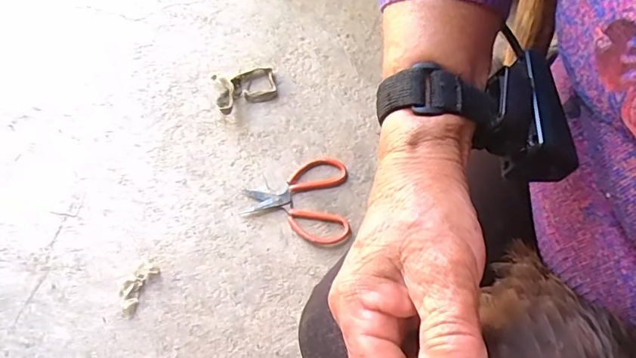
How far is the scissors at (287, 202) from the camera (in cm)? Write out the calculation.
Edge pixels: (242, 215), (340, 215)
True size across the line of sight ≈ 15.4 cm
Apparent size = 340 − 242 = 98 px
Focal length ≈ 470 px
Depth = focal length × true size / apparent size = 470 × 15.4 / 98 = 73.9 cm
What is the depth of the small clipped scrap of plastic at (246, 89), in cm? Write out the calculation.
Edge pixels: (215, 100), (277, 88)
True size across the line of sight ≈ 10.4 cm
Apparent size = √((277 − 215)² + (100 − 88)²) = 63 px
Depth = focal length × true size / apparent size = 470 × 10.4 / 63 = 77.6 cm
